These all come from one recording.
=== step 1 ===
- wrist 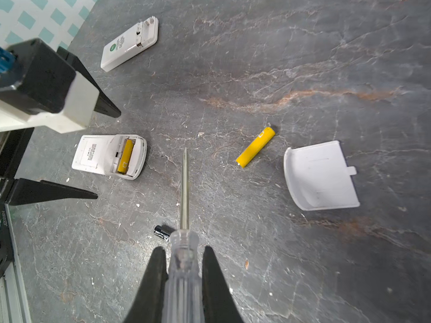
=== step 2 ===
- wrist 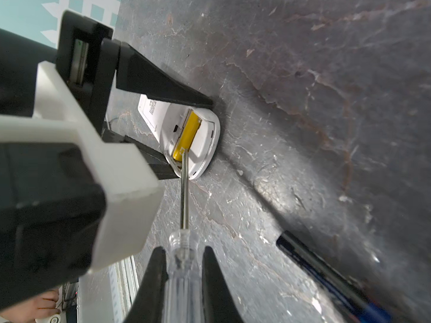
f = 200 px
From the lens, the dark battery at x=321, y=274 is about 0.095 meters away.
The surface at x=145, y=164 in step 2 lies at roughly 0.070 meters from the camera.
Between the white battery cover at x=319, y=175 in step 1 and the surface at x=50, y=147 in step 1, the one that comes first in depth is the white battery cover at x=319, y=175 in step 1.
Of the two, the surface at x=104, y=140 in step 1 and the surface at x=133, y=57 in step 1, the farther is the surface at x=133, y=57 in step 1.
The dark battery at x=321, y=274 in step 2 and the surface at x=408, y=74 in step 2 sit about 0.079 meters from each other.
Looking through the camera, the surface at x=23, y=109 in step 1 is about 0.102 meters away.
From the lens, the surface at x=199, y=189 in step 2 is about 0.170 meters away.
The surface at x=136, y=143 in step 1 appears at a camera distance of 0.255 meters.
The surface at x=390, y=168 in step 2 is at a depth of 0.087 meters.
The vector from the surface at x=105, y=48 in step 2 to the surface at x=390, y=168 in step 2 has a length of 0.132 meters.
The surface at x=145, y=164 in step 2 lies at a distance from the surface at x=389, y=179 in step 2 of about 0.092 meters.
